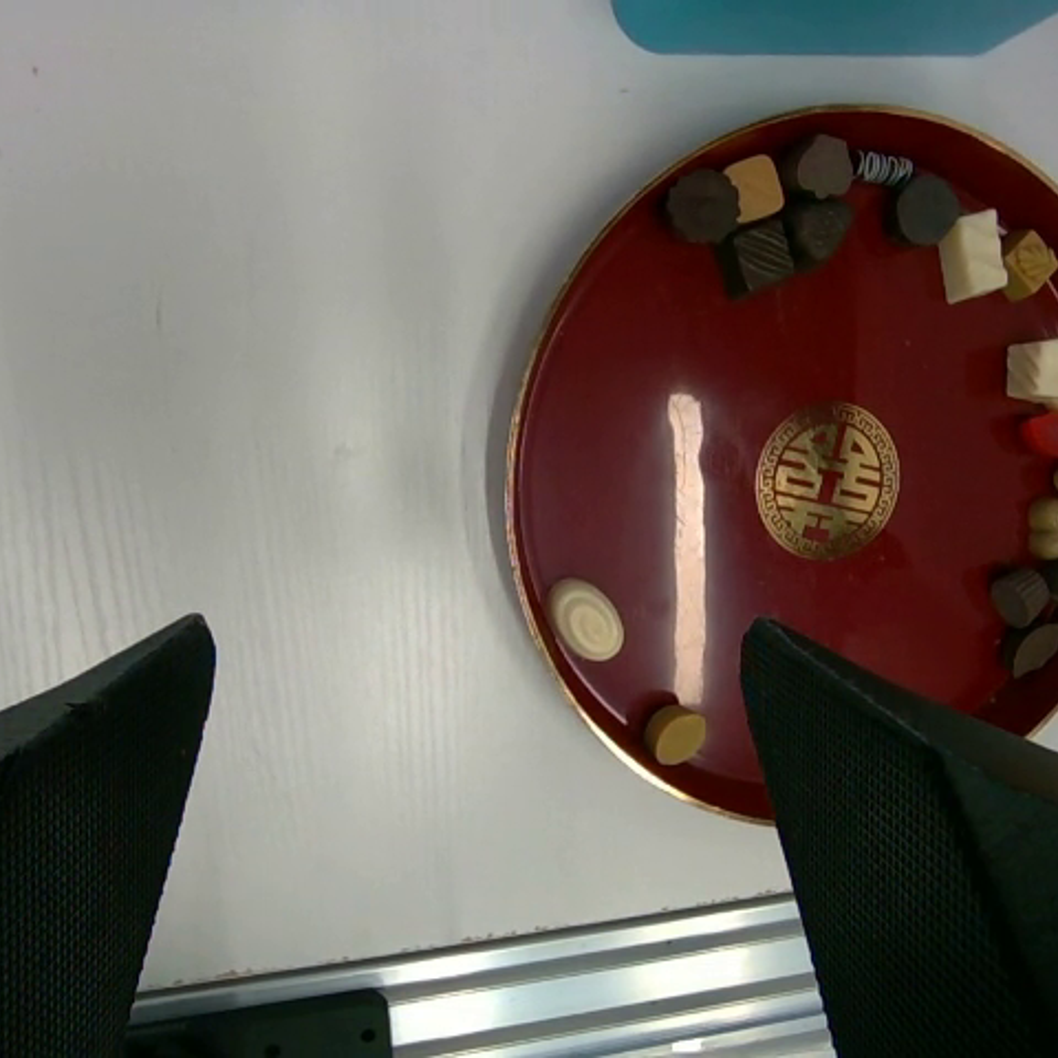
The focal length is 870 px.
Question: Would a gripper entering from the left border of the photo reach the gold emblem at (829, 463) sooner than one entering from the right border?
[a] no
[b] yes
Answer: [a] no

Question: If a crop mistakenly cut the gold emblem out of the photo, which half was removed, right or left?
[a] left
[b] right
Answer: [b] right

